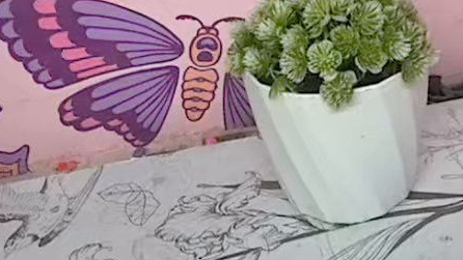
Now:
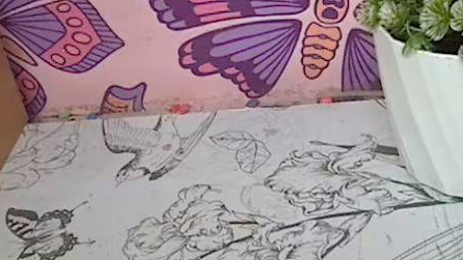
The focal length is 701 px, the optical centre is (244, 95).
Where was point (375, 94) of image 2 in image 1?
[254, 131]
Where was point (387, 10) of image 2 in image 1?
[251, 57]
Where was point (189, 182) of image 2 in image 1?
[79, 243]
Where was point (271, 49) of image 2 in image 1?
[152, 96]
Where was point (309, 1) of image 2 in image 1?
[184, 47]
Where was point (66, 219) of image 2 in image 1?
out of view
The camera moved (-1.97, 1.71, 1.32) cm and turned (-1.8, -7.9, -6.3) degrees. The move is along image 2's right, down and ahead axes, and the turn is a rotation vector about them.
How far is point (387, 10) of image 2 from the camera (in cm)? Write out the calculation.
Match in image 1: (251, 57)
Lens distortion: small, but non-square pixels can throw off triangulation
Estimated depth ~ 44.6 cm
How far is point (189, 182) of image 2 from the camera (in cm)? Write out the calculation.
Match in image 1: (79, 243)
Lens distortion: small, but non-square pixels can throw off triangulation
Estimated depth ~ 57.5 cm
